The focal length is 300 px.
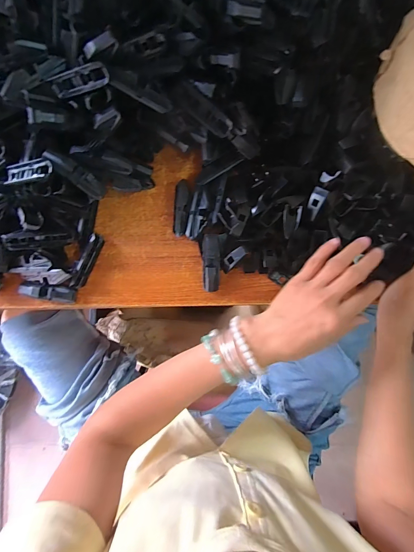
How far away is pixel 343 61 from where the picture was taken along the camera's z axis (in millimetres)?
337

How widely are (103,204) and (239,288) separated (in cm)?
21.4

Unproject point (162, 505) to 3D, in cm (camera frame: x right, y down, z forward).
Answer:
(-3.3, 16.7, 23.1)

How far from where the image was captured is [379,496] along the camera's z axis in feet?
1.094

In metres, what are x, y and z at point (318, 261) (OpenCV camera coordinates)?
(0.118, -0.018, 0.311)

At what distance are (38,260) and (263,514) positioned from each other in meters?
0.344

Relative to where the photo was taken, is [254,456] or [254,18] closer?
[254,18]

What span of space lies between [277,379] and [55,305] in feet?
1.152

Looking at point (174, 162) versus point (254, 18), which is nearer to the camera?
point (254, 18)

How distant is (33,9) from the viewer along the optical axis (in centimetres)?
27.5

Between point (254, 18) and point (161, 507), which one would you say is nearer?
point (161, 507)

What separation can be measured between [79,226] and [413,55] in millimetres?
402

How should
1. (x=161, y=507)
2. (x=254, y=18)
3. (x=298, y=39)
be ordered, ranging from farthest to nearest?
(x=298, y=39) → (x=254, y=18) → (x=161, y=507)

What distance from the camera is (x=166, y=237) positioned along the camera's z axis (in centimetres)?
39.4

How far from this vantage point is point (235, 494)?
0.794ft

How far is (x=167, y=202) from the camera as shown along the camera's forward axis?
39.5 cm

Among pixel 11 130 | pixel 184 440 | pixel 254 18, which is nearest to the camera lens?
pixel 254 18

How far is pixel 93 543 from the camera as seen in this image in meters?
0.221

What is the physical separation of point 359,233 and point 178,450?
35.3 centimetres

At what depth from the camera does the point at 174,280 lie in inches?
15.48

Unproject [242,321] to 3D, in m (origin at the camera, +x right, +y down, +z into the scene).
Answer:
(0.038, 0.047, 0.322)

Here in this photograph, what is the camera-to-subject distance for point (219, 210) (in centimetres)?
36.9

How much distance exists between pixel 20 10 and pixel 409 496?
0.619 meters
